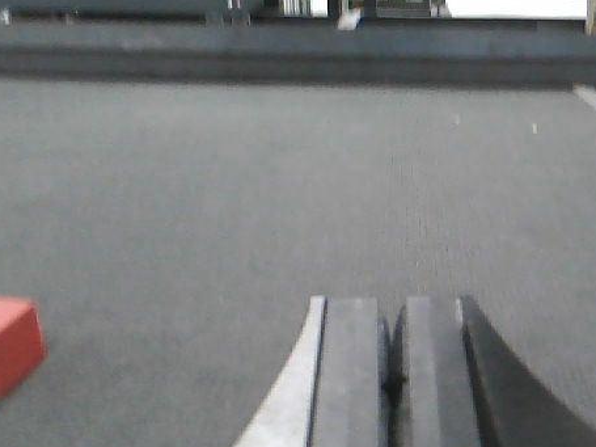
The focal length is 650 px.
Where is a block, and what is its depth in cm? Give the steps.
Pixel: (5, 346)
Endpoints: (5, 296), (5, 395)
Span in the image = 395 - 296 = 99 px
True span ≈ 5.1 cm
Depth = focal length * true span / span in the image = 650 * 5.1 / 99 = 33.5 cm
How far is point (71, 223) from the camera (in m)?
0.522
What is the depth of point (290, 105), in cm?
85.1
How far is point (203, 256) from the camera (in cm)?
47.2
